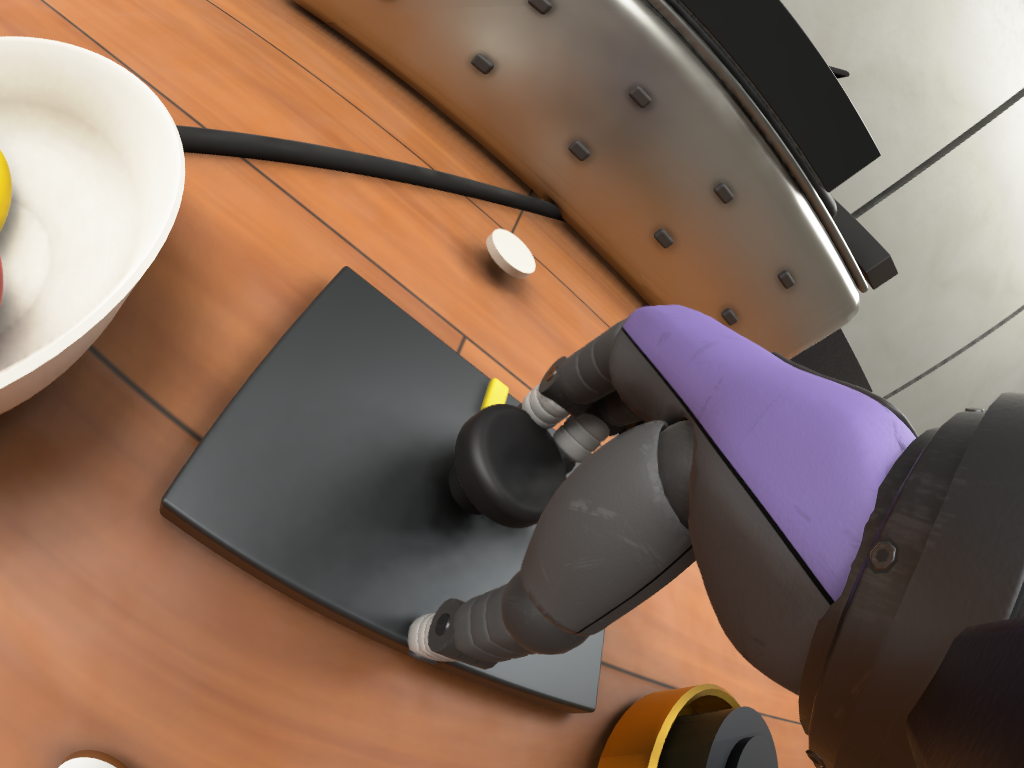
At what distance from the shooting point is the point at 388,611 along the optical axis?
0.136 meters

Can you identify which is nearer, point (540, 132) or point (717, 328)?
point (717, 328)

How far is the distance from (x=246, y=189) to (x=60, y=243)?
0.100 meters

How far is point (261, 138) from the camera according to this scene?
203 millimetres

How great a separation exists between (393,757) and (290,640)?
0.052 m

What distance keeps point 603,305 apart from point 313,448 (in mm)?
304

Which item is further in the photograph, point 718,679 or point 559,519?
point 718,679

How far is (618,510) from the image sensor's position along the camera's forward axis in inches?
3.15

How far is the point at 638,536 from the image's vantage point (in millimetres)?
78

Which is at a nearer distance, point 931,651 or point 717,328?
point 931,651

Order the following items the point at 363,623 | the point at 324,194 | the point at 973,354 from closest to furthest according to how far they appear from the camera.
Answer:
the point at 363,623 → the point at 324,194 → the point at 973,354

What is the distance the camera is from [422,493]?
16.9 centimetres

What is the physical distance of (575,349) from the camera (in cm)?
32.8

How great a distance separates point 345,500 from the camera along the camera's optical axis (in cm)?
14.7

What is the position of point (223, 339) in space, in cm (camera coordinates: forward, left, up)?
(15.5, 10.7, 1.6)

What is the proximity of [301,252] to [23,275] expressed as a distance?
0.125m

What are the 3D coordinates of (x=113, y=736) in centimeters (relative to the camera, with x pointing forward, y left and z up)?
(7.0, 10.5, -9.3)

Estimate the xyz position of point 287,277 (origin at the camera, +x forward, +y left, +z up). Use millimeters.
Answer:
(190, 97, 46)

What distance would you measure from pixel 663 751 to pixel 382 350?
0.691 feet

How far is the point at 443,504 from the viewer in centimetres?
17.3

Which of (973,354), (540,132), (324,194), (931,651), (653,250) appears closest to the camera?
(931,651)

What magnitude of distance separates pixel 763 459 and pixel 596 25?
14.76 inches

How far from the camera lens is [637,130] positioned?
35.0 cm
